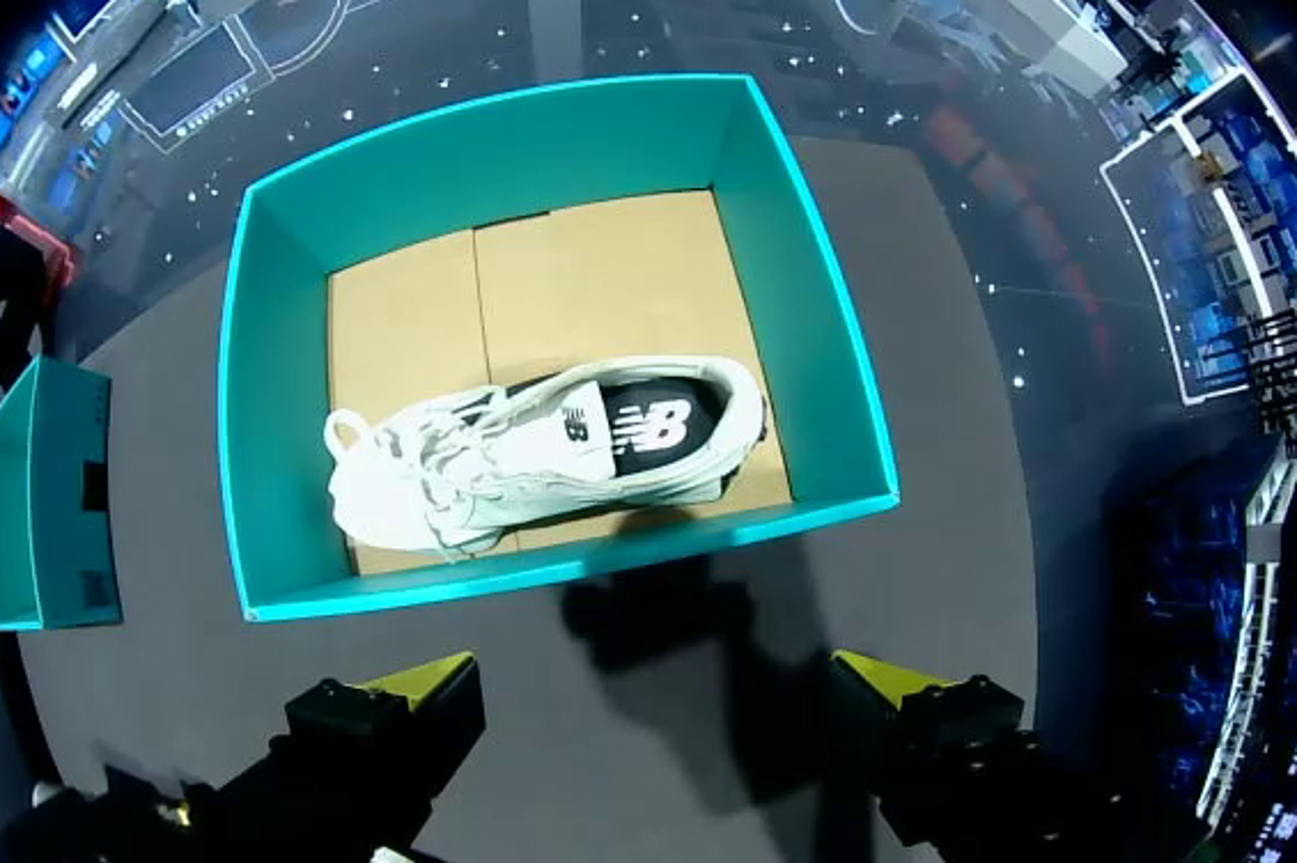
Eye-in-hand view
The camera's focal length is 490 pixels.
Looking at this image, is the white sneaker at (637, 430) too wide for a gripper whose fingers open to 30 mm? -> Yes
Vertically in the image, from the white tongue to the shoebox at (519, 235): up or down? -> Up
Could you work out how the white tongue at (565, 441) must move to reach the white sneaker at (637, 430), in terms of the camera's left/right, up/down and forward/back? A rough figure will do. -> Right by 35 mm, up by 12 mm, forward by 53 mm
